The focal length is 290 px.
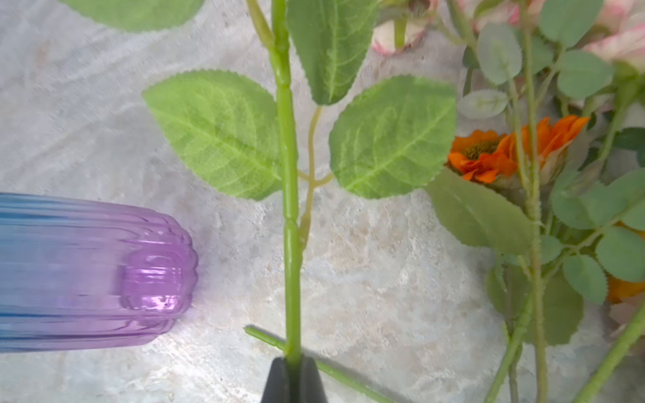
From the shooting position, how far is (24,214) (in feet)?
0.438

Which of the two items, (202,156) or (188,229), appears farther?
(188,229)

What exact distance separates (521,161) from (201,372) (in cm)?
27.9

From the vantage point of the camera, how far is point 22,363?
0.245 metres

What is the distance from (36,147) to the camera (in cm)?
30.1

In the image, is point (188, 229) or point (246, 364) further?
point (188, 229)

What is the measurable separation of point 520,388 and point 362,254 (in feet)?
0.459

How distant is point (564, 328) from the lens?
0.223m

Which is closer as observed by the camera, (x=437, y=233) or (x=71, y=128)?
(x=437, y=233)

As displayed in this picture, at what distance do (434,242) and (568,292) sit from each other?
0.293 ft

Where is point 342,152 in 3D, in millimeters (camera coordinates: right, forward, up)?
(6, 92, 14)

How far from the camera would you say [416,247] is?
247mm

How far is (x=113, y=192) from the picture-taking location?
0.280 metres

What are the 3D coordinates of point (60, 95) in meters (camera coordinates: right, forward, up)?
(-0.312, 0.315, 0.119)

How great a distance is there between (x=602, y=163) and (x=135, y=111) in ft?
1.332

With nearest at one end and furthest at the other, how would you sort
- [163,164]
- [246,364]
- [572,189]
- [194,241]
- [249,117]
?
[249,117]
[572,189]
[246,364]
[194,241]
[163,164]

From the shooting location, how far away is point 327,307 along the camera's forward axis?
240 mm

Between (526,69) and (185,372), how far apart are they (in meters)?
0.334

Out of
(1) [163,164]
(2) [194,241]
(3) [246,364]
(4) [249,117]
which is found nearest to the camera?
(4) [249,117]

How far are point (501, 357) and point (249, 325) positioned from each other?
196mm

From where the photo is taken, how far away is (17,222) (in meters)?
0.129

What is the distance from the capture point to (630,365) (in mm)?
220

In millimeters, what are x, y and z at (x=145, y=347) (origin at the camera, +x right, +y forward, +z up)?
(-159, 241, -123)
